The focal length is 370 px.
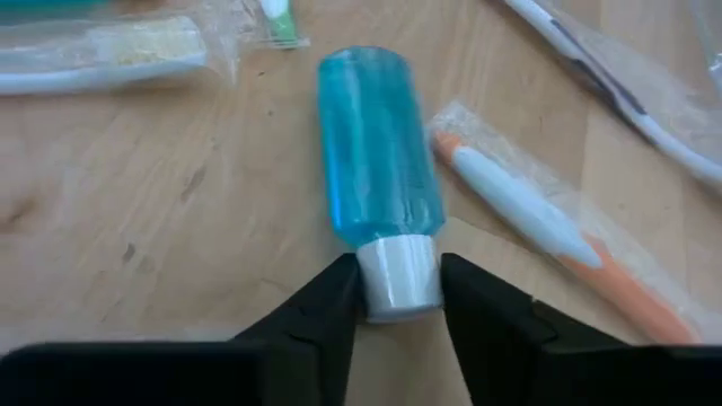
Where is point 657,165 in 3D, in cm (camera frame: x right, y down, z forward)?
(13.6, -1.9, 16.7)

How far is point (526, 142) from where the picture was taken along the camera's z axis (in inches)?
6.14

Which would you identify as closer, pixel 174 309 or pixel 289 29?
pixel 174 309

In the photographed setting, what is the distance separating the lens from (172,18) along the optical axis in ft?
0.465

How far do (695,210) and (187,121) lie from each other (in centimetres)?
21.3

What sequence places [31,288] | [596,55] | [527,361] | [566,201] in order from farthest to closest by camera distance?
[596,55] → [566,201] → [31,288] → [527,361]

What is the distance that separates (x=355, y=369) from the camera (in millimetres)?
103

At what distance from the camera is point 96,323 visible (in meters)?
0.096

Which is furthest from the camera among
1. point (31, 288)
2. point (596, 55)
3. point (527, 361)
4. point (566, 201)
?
point (596, 55)

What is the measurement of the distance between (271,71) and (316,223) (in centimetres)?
6.7

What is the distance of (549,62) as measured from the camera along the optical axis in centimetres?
18.3

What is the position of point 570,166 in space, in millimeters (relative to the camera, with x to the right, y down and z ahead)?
(89, -17, 155)

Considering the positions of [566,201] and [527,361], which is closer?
[527,361]

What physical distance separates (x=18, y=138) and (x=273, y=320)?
0.111 m

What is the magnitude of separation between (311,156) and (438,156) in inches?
1.91

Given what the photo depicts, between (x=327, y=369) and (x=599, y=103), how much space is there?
0.606 ft

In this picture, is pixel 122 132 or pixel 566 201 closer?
pixel 122 132

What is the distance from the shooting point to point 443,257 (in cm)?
10.4

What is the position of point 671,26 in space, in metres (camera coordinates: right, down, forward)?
(0.190, -0.110, 0.222)

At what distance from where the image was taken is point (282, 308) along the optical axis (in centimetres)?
7.0

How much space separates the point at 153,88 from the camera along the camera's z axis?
13.0 cm

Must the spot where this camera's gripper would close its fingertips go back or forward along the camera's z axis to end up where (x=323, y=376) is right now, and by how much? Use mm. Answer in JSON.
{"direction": "back", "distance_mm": 48}

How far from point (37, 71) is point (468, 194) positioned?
15.7 cm

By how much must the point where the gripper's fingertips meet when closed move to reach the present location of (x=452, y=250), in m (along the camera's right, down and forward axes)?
(0.021, -0.003, 0.017)

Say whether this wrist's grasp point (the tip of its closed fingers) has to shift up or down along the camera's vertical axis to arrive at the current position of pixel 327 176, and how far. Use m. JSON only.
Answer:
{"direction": "up", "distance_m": 0.027}

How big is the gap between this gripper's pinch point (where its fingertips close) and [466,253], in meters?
0.032

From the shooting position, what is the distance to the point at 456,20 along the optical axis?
0.182 metres
